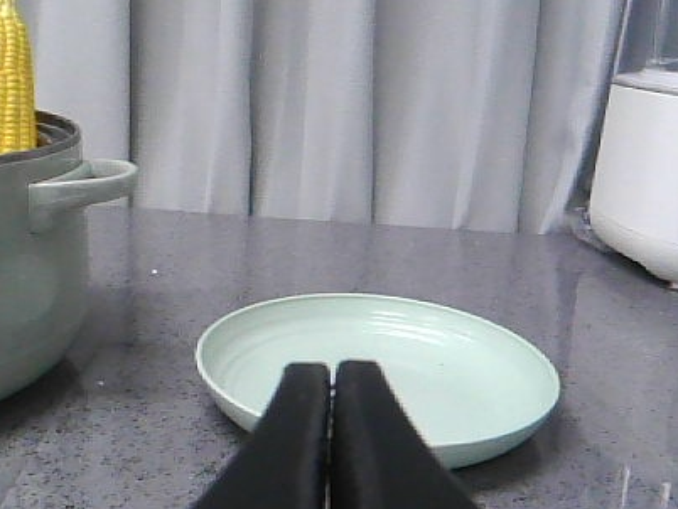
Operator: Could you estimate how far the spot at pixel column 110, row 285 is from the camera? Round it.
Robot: The z-distance from the camera to the spot at pixel column 110, row 285 is 63 cm.
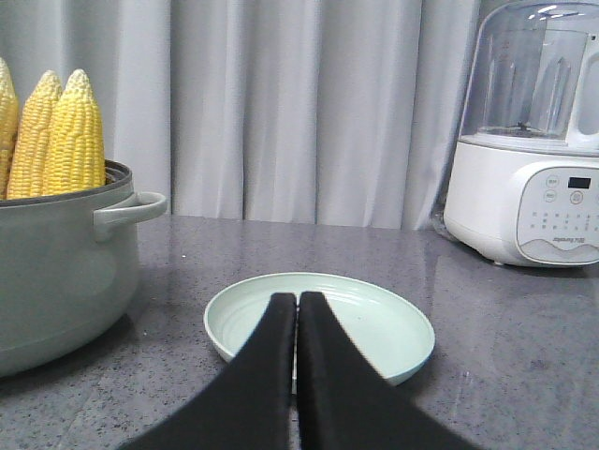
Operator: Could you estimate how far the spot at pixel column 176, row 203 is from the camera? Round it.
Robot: The z-distance from the camera to the spot at pixel column 176, row 203 is 81 cm.
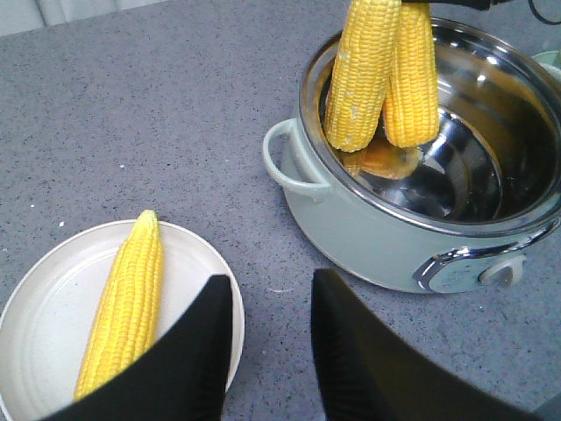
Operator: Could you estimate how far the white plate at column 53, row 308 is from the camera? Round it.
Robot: The z-distance from the camera to the white plate at column 53, row 308 is 37 cm.
